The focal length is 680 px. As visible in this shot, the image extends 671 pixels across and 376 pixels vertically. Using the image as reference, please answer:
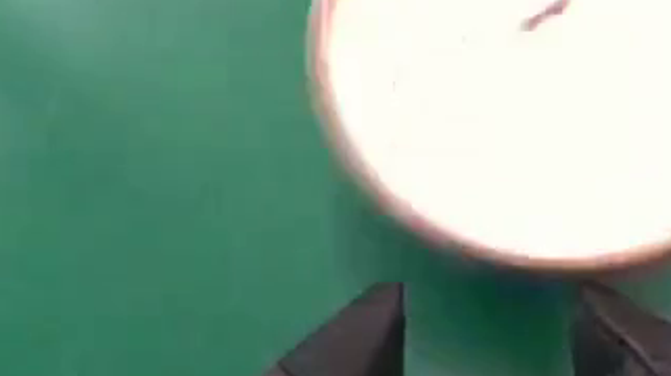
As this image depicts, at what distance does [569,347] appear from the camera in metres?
0.135

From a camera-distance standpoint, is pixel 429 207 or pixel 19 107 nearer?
pixel 429 207

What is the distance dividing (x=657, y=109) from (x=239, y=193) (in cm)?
9.5

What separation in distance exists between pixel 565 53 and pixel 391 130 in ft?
0.105

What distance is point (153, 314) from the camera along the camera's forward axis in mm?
152

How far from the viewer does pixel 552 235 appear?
0.100 metres

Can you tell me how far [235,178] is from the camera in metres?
0.164

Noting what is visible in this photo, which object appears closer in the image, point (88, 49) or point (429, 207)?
point (429, 207)

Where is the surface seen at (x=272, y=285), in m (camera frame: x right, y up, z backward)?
(-0.013, -0.021, -0.151)

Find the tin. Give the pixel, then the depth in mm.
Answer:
[565,44], 109 mm

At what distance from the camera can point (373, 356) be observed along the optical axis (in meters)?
0.077

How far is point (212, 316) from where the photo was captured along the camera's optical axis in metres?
0.150

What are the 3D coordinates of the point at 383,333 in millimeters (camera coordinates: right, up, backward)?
(6, -18, -83)

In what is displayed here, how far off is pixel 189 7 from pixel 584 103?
0.389 ft

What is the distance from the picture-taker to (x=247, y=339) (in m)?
0.147

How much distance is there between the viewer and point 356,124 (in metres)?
0.110

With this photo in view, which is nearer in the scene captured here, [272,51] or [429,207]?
[429,207]
